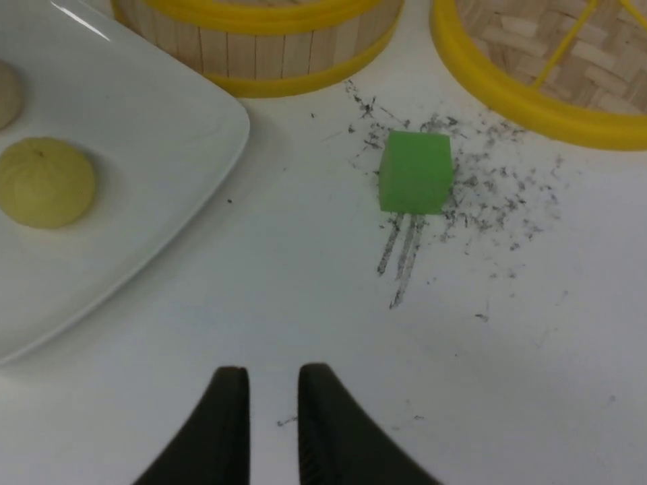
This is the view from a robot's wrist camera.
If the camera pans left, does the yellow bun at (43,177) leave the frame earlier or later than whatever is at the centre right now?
later
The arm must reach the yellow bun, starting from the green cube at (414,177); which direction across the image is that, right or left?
left
